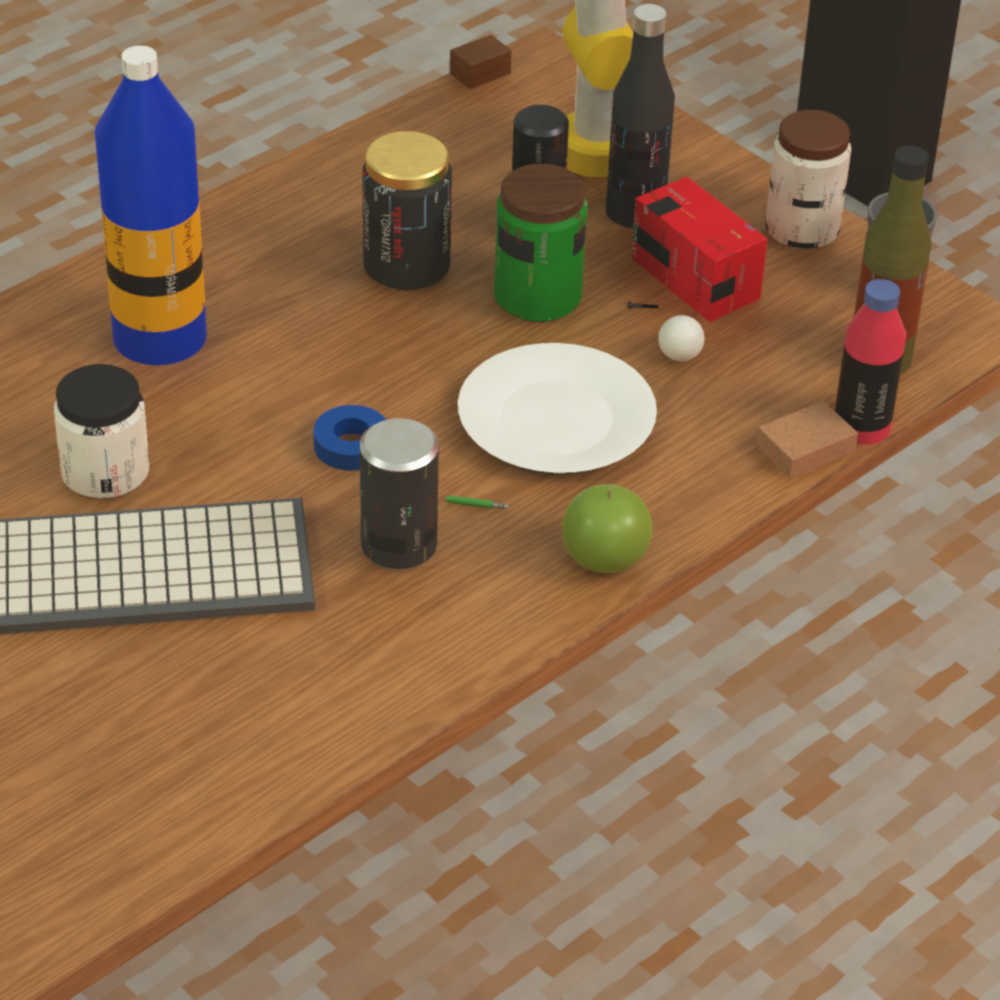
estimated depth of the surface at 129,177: 2.39 m
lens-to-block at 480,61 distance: 2.87 m
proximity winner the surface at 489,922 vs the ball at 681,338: the ball at 681,338
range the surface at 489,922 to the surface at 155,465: 0.88 m
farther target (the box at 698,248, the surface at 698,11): the surface at 698,11
